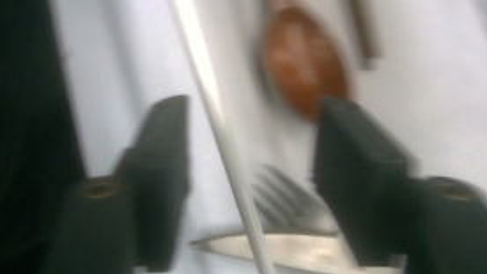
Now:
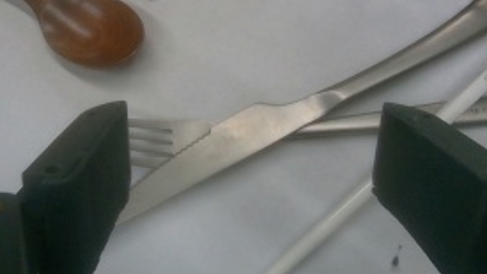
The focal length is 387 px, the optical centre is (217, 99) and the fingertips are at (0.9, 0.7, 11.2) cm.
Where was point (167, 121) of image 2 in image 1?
[312, 198]
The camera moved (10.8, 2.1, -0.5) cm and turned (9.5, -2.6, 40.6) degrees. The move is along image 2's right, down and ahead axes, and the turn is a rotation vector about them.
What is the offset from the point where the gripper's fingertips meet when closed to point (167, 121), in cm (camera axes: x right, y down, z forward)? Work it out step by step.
Same point in image 1: (312, 198)
Lens distortion: small
With the camera's turn undone = (312, 198) rotated by (-9.5, 2.6, -40.6) degrees = (400, 167)
Shift in x = 400 - 167 = 233 px
Pixels from centre = 400 - 217 = 183 px
Depth = (focal length * move right - pixels from centre * move ahead) / shift = (387 * 10.8 - 183 * (-0.5)) / 233 = (4179.6 - (-91.5)) / 233 = 4271.1 / 233 = 18.3 cm
Right of the camera = (x - centre x) * depth / focal length = (167 - 217) * 18.3 / 387 = -2.4 cm
Down from the camera = (y - centre y) * depth / focal length = (121 - 99) * 18.3 / 387 = 1.0 cm
From the fingertips = (right, down, depth) - fingertips = (-2.4, 1.0, 18.3) - (0.9, 0.7, 11.2) = (-3.3, 0.3, 7.1) cm
Would the fingertips close on that exact spot? no
